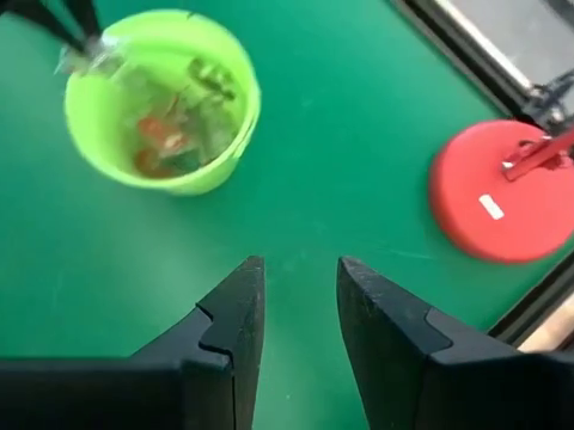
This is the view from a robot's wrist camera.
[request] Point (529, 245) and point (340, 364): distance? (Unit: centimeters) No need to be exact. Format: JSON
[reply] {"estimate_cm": 22}
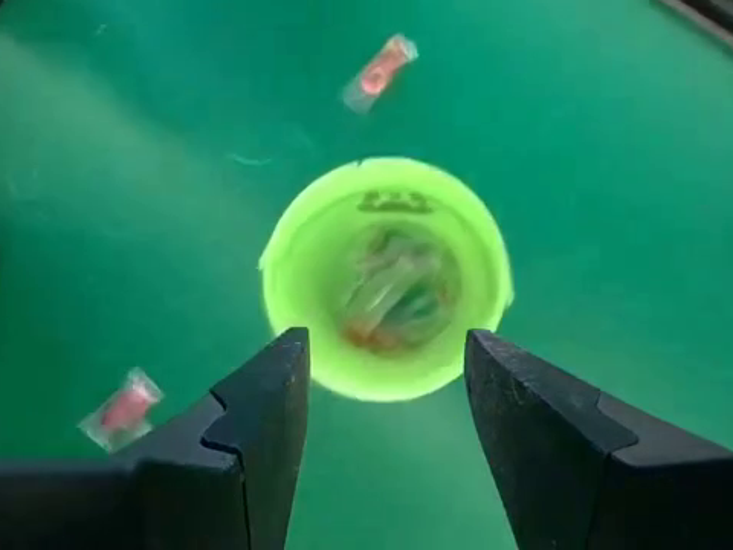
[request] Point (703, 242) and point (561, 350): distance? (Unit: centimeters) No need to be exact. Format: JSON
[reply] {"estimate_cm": 14}
